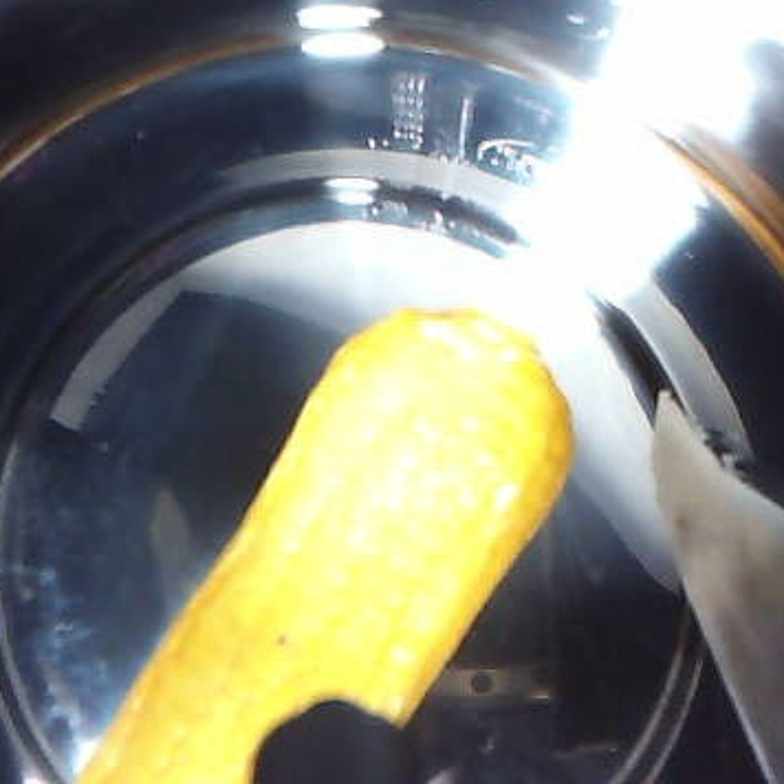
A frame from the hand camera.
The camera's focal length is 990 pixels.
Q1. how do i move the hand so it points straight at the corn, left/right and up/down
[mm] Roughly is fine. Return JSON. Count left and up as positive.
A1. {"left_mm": -7, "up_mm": -18}

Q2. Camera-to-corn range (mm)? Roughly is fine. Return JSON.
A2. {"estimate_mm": 143}

